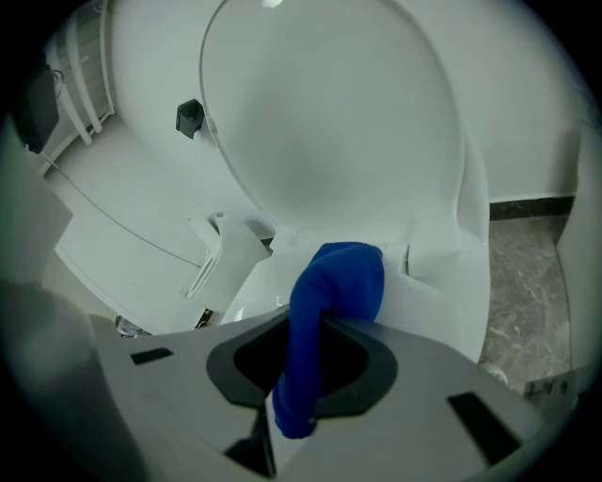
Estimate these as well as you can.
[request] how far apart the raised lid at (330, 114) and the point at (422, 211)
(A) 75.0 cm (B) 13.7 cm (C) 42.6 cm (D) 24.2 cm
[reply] (B)
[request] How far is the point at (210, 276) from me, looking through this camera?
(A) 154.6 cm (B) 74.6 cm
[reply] (B)
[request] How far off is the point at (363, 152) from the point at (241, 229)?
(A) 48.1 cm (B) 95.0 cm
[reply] (B)
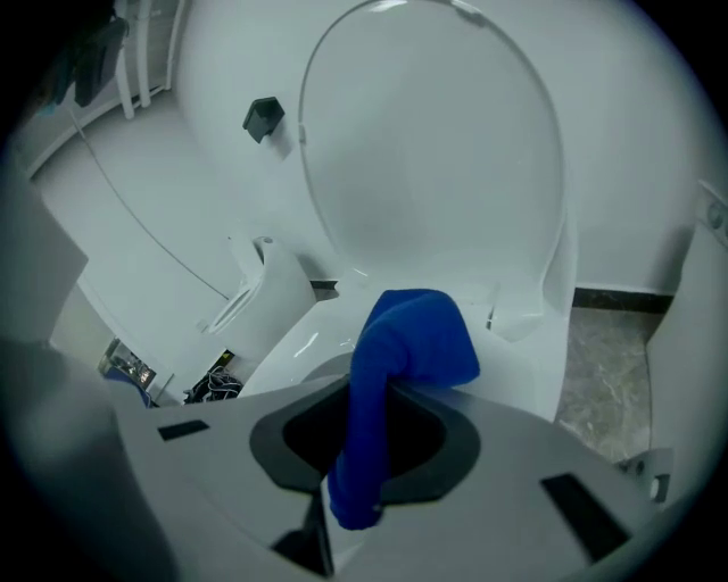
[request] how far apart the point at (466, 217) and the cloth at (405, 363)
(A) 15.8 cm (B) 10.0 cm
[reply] (A)
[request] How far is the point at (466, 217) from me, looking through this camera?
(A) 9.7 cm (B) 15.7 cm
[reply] (B)
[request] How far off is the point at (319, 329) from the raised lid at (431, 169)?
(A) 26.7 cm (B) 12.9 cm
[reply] (A)
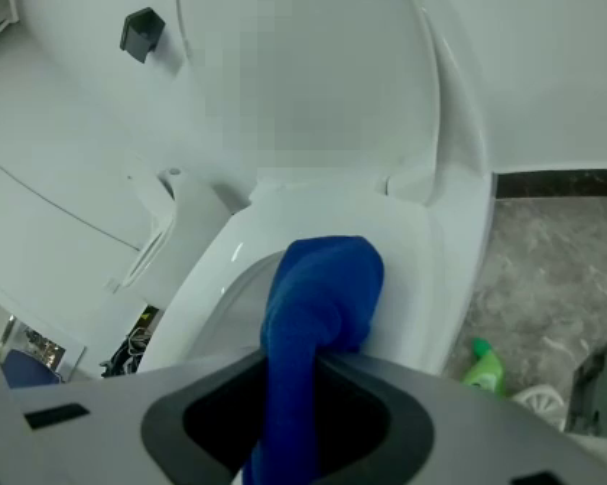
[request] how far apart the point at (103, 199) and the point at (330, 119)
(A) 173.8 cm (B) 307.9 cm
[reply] (A)
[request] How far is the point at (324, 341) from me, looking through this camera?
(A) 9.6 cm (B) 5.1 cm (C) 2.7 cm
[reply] (A)
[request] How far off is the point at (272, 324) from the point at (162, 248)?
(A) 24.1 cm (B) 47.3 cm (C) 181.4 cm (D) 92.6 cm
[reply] (D)
